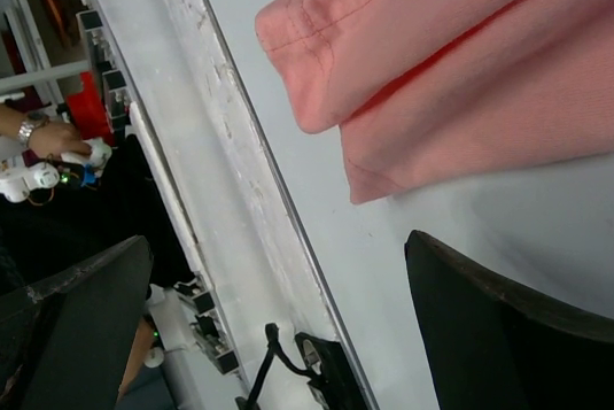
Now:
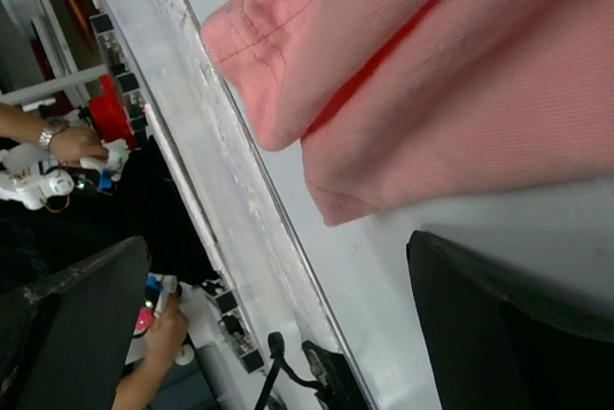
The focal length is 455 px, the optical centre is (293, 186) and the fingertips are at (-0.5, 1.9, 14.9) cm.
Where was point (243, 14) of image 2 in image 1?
[302, 9]
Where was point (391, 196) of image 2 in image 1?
[421, 176]
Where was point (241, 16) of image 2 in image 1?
[300, 11]
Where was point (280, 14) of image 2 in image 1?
[335, 12]
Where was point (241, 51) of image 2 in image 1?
[294, 42]
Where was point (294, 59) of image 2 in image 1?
[344, 52]
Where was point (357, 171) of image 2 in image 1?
[395, 152]
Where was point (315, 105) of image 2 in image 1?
[367, 91]
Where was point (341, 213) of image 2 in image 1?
[369, 191]
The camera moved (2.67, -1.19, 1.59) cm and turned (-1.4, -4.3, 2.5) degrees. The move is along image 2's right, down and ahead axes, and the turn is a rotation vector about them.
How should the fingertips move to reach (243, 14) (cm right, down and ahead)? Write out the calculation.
Match in image 1: (302, 9)
Lens distortion: small
Without the rotation = (302, 9) rotated by (1.4, 4.3, -2.5) degrees = (328, -6)
Disparity in x = 328 - 243 = 85 px
Pixels from centre = 328 - 293 = 35 px
Depth = (focal length * move right - pixels from centre * move ahead) / disparity = (455 * 2.67 - 35 * 1.59) / 85 = (1214.85 - 55.65) / 85 = 1159.2 / 85 = 13.6 cm
Right of the camera = (x - centre x) * depth / focal length = (243 - 293) * 13.6 / 455 = -1.5 cm
Down from the camera = (y - centre y) * depth / focal length = (14 - 186) * 13.6 / 455 = -5.1 cm
Offset = (right, down, depth) - fingertips = (-1.5, -5.1, 13.6) - (-0.5, 1.9, 14.9) = (-1.0, -7.0, -1.3) cm
Is that point where the fingertips would close? no
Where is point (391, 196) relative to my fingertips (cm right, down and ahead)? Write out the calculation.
Match in image 1: (421, 176)
Lens distortion: small
Without the rotation = (421, 176) rotated by (1.4, 4.3, -2.5) degrees = (458, 158)
Disparity in x = 458 - 391 = 67 px
Pixels from centre = 458 - 293 = 165 px
Depth = (focal length * move right - pixels from centre * move ahead) / disparity = (455 * 2.67 - 165 * 1.59) / 67 = (1214.85 - 262.35) / 67 = 952.5 / 67 = 14.2 cm
Right of the camera = (x - centre x) * depth / focal length = (391 - 293) * 14.2 / 455 = 3.1 cm
Down from the camera = (y - centre y) * depth / focal length = (196 - 186) * 14.2 / 455 = 0.3 cm
Offset = (right, down, depth) - fingertips = (3.1, 0.3, 14.2) - (-0.5, 1.9, 14.9) = (3.6, -1.6, -0.7) cm
Is that point where the fingertips would close? maybe
